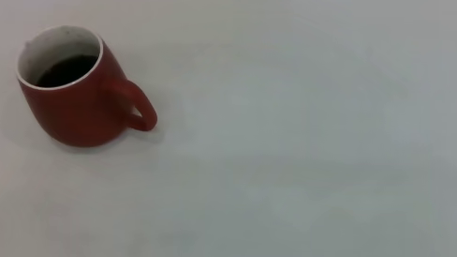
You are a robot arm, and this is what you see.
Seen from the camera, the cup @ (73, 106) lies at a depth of 52 cm.
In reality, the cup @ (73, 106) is 10 cm wide.
